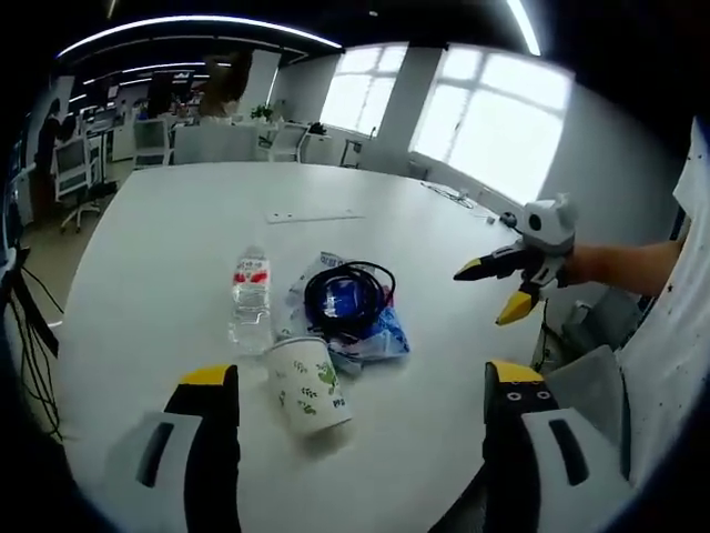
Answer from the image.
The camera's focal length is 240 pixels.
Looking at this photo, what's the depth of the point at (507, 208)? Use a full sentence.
The z-distance from the camera to the point at (507, 208) is 209.2 cm.
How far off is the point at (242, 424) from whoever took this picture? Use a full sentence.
The point at (242, 424) lies at roughly 16.2 cm from the camera.
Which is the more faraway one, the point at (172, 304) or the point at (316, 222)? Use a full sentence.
Given the point at (172, 304) and the point at (316, 222), the farther one from the lens is the point at (316, 222).
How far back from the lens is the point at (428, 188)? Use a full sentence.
The camera is separated from the point at (428, 188) by 155.1 cm.
